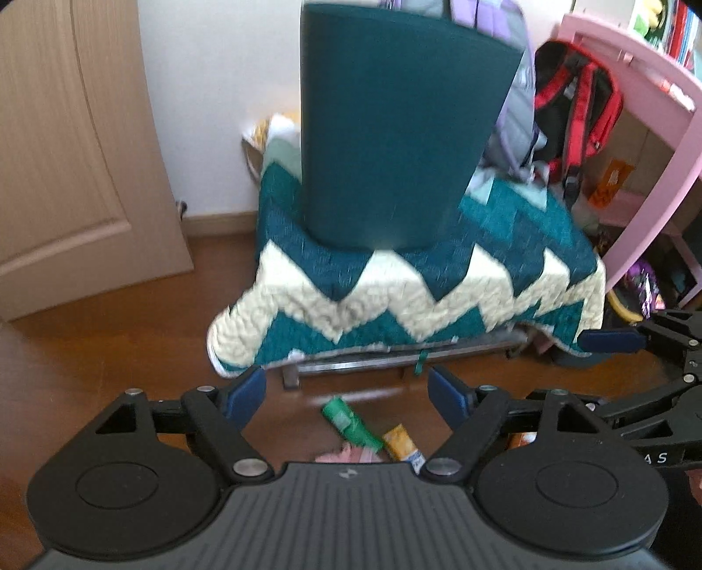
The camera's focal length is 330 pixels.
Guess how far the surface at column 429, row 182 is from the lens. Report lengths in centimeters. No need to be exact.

34 centimetres.

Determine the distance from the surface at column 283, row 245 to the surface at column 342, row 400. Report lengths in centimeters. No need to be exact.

37 centimetres.

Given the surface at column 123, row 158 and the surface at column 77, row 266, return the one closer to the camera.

The surface at column 123, row 158.

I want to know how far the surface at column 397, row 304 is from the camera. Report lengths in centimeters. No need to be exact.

44 centimetres.

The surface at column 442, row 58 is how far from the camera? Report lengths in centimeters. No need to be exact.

21 centimetres.

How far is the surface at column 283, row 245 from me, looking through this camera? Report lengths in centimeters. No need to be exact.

42 centimetres.

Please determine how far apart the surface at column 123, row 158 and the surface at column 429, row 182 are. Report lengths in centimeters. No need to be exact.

61 centimetres.

